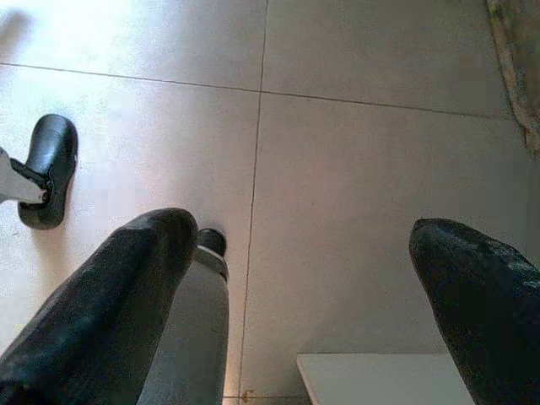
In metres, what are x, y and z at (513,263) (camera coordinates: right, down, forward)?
(0.049, 0.013, 0.068)

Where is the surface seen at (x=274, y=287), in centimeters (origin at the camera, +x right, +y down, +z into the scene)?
(0.8, 16.8, 64.6)

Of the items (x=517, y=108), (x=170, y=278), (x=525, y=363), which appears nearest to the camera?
(x=525, y=363)

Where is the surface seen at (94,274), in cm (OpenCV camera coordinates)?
(-3.2, 1.4, 6.2)

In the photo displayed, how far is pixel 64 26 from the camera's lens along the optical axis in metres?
0.570

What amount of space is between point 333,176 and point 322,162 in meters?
0.035

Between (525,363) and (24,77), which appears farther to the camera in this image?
(24,77)

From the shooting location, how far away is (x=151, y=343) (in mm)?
72

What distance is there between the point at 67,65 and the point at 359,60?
1.699 feet

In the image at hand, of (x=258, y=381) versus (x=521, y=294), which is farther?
(x=258, y=381)

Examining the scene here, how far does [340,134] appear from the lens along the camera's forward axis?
2.128 feet

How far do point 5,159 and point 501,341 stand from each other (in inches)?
22.00

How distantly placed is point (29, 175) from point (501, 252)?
23.69 inches

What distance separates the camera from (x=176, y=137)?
603 mm

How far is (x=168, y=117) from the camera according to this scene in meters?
0.602

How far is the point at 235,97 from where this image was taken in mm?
616

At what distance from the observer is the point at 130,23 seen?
586 mm

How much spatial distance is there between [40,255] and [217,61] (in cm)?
45.3

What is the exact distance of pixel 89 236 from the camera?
0.592m

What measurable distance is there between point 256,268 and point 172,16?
473mm

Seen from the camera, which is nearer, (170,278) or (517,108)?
(170,278)

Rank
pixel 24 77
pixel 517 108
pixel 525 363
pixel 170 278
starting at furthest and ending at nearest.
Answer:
1. pixel 517 108
2. pixel 24 77
3. pixel 170 278
4. pixel 525 363

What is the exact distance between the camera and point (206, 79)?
60.8 cm
